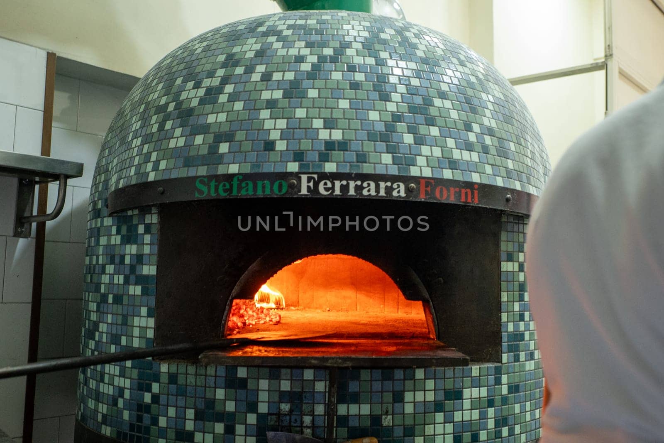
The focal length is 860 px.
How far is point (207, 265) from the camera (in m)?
2.273
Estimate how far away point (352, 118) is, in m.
2.195
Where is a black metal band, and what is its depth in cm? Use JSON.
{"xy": [321, 189], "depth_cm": 213.0}
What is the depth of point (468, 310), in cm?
231.1
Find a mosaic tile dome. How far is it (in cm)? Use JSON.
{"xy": [325, 107], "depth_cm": 220.8}
